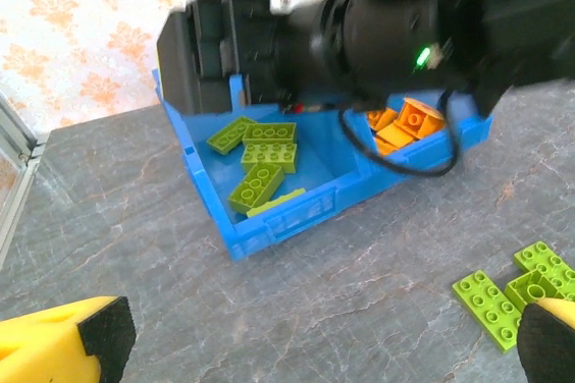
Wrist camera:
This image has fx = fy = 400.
Operator: Suppose the image were accidentally flipped horizontally. Would the small green square brick at (227, 139) then show up to the left or right of the lime green Lego brick at (485, 302)?
Robot: Right
Operator: For an observer opposite the camera and looking at it, does the small green square brick at (227, 139) appear to the left of the lime green Lego brick at (485, 302)?
Robot: No
